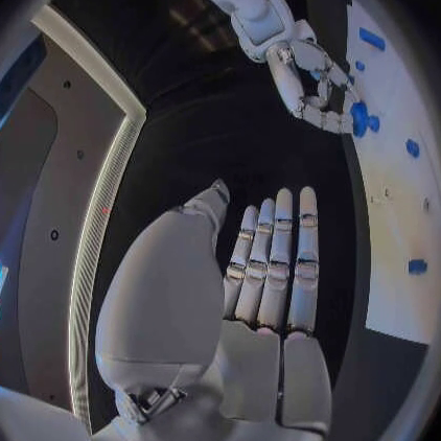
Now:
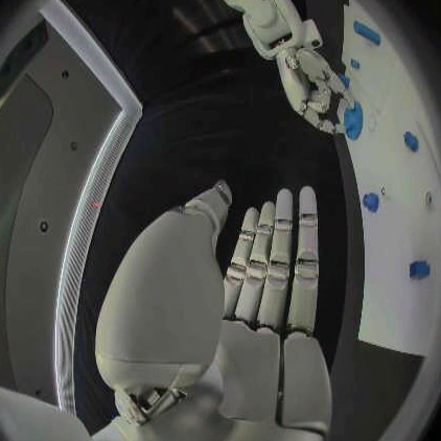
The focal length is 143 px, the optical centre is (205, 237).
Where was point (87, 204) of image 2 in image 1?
[96, 210]
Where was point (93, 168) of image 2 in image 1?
[100, 174]
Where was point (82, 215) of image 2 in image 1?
[91, 221]
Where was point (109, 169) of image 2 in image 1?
[116, 175]
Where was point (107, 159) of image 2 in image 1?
[113, 164]
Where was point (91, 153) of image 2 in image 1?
[98, 159]
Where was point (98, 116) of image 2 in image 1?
[103, 123]
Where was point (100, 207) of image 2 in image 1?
[110, 212]
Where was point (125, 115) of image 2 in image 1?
[130, 120]
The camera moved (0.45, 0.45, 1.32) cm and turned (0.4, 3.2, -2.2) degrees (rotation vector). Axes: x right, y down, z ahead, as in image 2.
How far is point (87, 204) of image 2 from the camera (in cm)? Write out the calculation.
Same point in image 1: (96, 210)
Lens distortion: too large to triangulate
Depth ≈ 86.7 cm
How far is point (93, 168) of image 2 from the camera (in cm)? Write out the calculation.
Same point in image 1: (100, 174)
Lens distortion: too large to triangulate
Depth ≈ 90.7 cm
